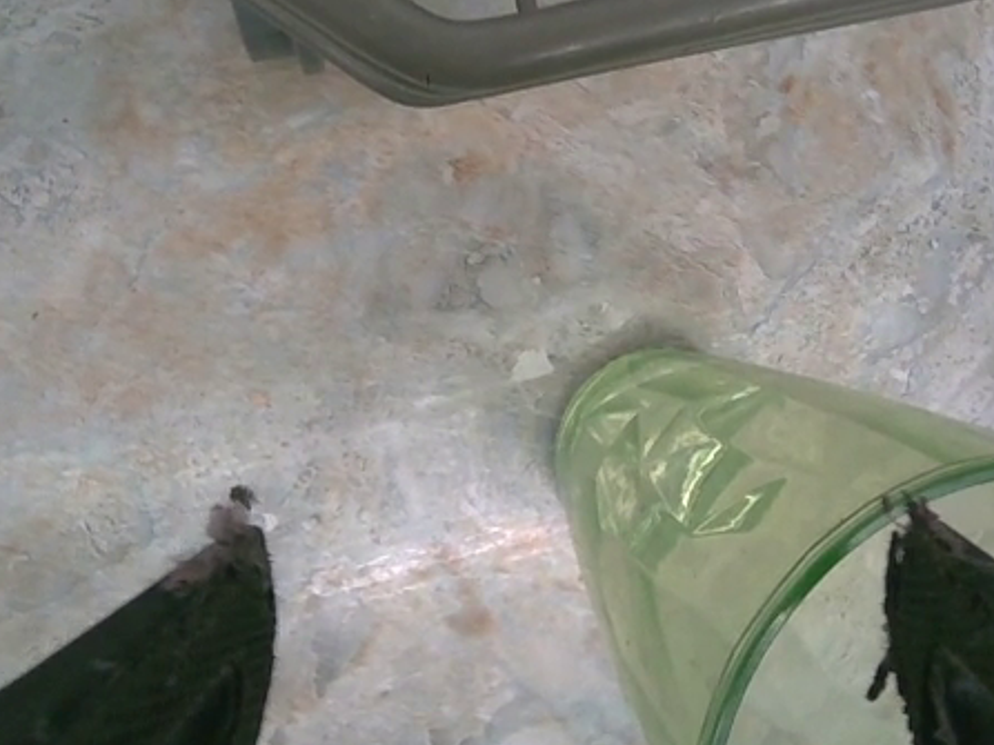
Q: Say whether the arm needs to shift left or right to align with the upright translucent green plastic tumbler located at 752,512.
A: Right.
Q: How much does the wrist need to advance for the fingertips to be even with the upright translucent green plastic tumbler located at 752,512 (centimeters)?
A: About 2.4 centimeters.
